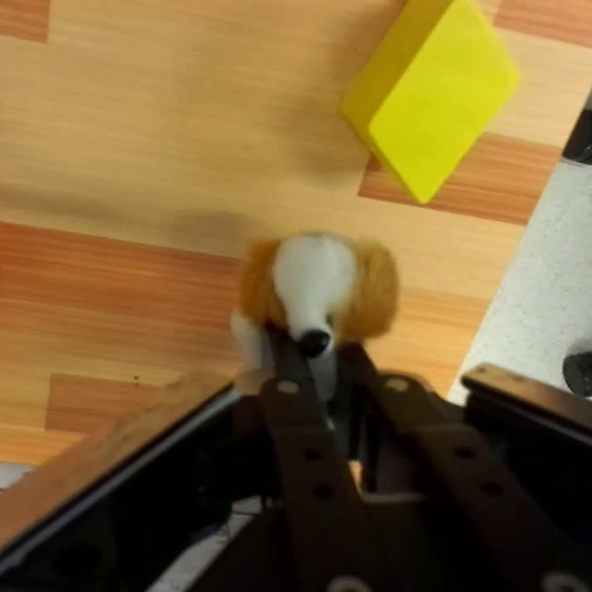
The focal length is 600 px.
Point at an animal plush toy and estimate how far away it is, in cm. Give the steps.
Position in the image: (316, 279)
Edges: (238, 296), (389, 328)
Size in pixels = √((389 − 238)² + (328 − 296)²) = 154 px
Actual size ≈ 4.3 cm
Distance from the camera = focal length × actual size ÷ size in pixels = 600 × 4.3 ÷ 154 = 16.8 cm
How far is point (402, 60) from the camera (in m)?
0.160
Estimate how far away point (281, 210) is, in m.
0.213
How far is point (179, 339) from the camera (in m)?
0.237
